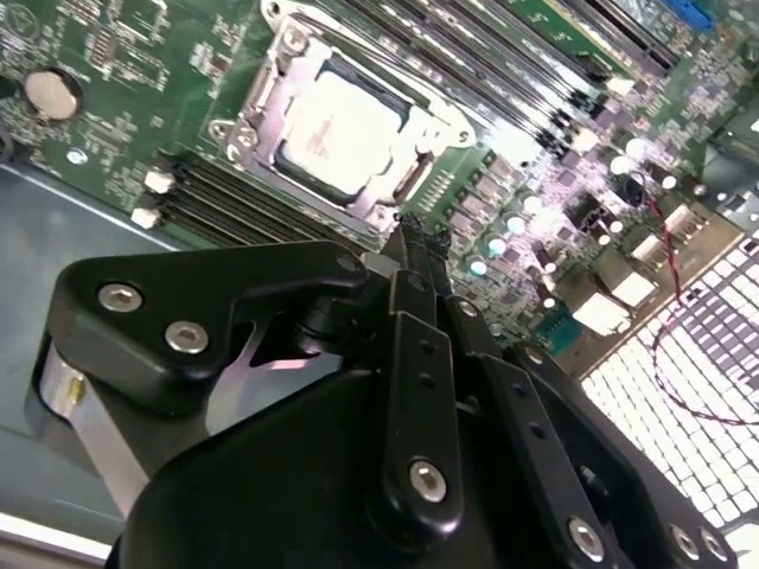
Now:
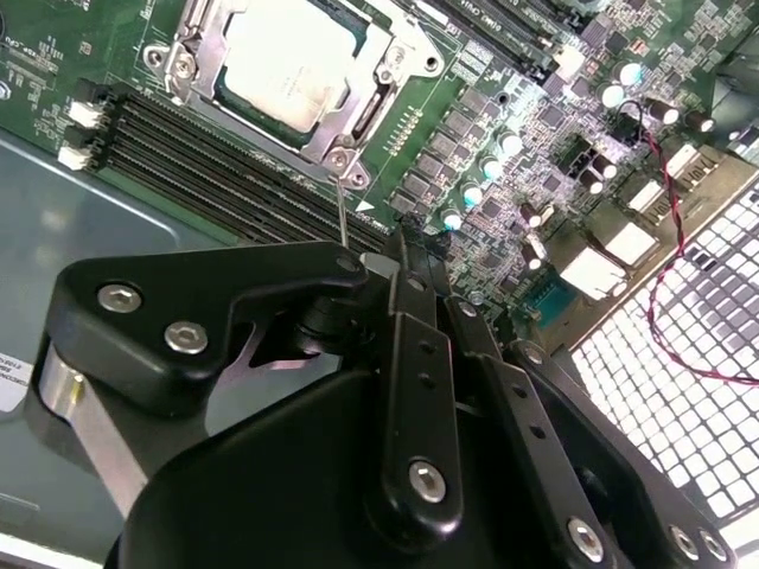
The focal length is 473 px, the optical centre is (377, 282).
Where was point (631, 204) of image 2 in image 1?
[634, 253]
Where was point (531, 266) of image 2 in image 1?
[546, 304]
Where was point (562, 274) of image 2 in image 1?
[574, 314]
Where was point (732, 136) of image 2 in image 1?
[720, 197]
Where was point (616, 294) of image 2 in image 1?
[620, 331]
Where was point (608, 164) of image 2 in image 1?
[615, 220]
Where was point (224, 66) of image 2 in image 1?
[283, 139]
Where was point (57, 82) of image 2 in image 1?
[129, 149]
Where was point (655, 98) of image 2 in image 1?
[655, 164]
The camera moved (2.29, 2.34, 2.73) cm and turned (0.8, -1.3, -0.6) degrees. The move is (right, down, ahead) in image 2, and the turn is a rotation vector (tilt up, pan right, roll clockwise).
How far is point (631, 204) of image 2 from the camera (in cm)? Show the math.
In image 1: (634, 253)
Lens distortion: small
With the camera's turn undone = (634, 253) rotated by (-0.8, 1.3, 0.6) degrees = (648, 262)
Disparity in y = 262 - 204 = 58 px
Pixels from centre = 262 - 282 = -20 px
Depth = (focal length * move down - pixels from centre * move ahead) / disparity = (473 * 2.34 - (-20) * 2.73) / 58 = (1106.82 - (-54.6)) / 58 = 1161.42 / 58 = 20.0 cm
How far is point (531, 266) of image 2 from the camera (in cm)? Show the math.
In image 1: (546, 304)
Lens distortion: small
With the camera's turn undone = (546, 304) rotated by (-0.8, 1.3, 0.6) degrees = (558, 313)
Disparity in y = 313 - 266 = 47 px
Pixels from centre = 313 - 282 = 31 px
Depth = (focal length * move down - pixels from centre * move ahead) / disparity = (473 * 2.34 - 31 * 2.73) / 47 = (1106.82 - 84.63) / 47 = 1022.19 / 47 = 21.7 cm
